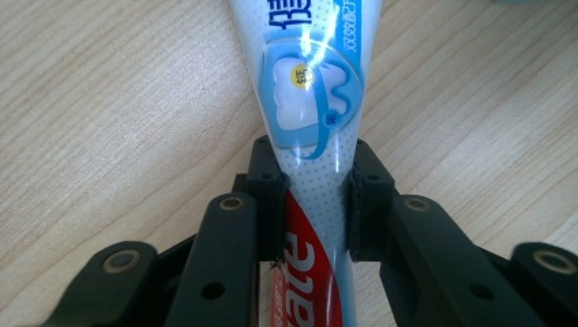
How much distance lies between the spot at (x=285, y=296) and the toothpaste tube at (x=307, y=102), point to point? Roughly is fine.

0.06m

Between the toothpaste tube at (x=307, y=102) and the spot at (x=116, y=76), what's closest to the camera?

The toothpaste tube at (x=307, y=102)

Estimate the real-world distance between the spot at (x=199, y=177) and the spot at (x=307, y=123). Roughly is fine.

0.06m

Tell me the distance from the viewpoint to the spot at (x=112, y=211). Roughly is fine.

0.12m

